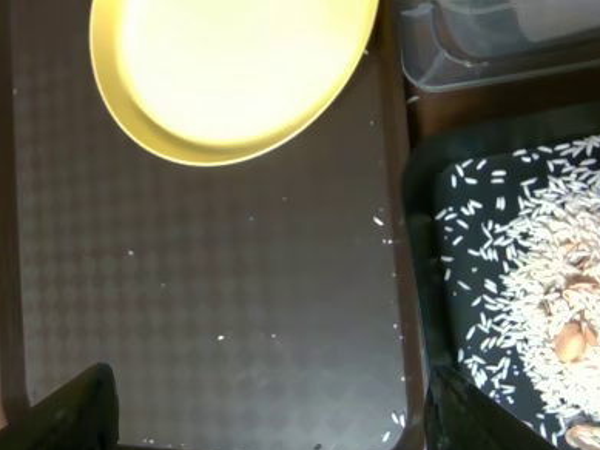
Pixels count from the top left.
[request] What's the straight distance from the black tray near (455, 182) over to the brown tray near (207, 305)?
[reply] Just about 15.7 cm.
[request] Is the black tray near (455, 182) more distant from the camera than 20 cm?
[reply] yes
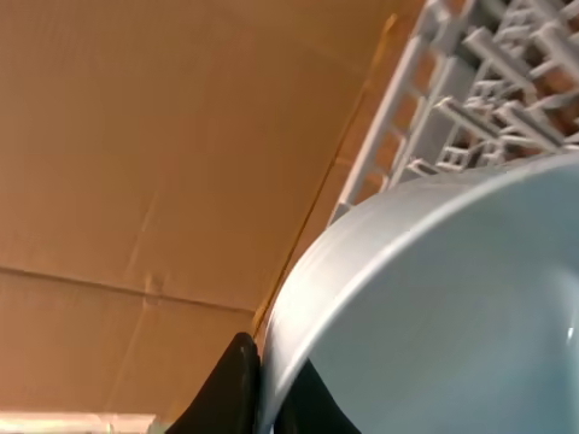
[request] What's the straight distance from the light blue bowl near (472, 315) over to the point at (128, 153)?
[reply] Just about 41.4 cm.
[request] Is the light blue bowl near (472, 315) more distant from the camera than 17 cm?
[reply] no
